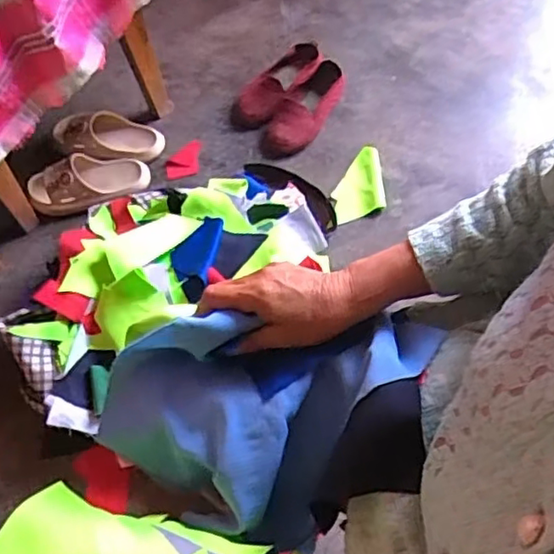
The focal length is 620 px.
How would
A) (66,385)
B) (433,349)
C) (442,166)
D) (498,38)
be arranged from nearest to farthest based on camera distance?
(433,349) < (66,385) < (442,166) < (498,38)

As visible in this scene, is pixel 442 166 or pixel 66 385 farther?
pixel 442 166

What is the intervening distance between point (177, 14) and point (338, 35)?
356mm

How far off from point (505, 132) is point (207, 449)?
917mm

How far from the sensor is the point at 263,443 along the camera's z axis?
47.6cm

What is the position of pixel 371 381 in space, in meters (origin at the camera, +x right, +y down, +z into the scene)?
(0.068, 0.075, 0.446)

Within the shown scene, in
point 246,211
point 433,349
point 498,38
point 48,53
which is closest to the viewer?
point 433,349

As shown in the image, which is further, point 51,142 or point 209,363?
point 51,142

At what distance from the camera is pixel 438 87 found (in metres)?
1.23

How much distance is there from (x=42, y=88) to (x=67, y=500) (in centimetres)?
56.5

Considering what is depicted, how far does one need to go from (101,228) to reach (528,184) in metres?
0.77

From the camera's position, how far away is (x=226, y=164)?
1188mm

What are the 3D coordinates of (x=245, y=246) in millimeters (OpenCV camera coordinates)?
(-49, -47, 959)

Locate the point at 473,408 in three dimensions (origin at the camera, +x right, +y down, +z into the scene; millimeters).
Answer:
(104, 70, 328)

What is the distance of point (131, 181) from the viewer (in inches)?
46.21

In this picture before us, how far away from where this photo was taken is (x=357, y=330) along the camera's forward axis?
49.8 cm

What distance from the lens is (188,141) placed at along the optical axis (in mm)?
1208

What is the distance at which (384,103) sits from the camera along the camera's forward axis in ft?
3.96

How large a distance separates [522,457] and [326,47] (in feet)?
3.71

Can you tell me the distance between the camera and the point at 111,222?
105.8 cm

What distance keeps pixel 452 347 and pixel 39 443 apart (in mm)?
714

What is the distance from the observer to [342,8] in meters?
1.35

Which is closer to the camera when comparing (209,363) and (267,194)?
(209,363)
